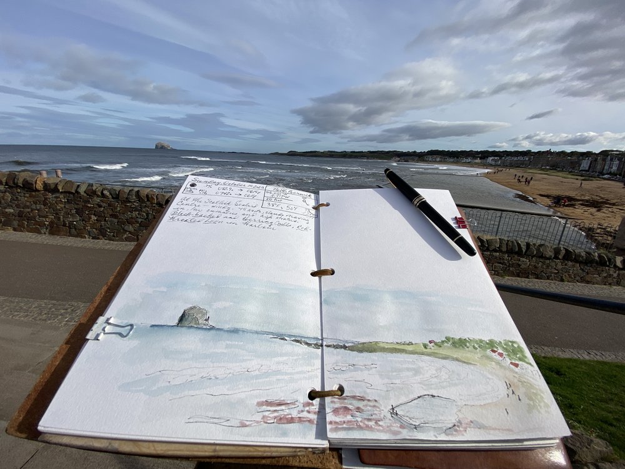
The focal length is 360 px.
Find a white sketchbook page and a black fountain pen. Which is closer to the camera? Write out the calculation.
White sketchbook page: at (224, 349), depth ~ 28.1 cm
Black fountain pen: at (429, 212), depth ~ 38.8 cm
Compare the depths: 28.1 < 38.8
Closer: white sketchbook page
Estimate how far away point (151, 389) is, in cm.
25.4
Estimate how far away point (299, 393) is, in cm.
25.9
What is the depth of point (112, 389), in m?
0.251
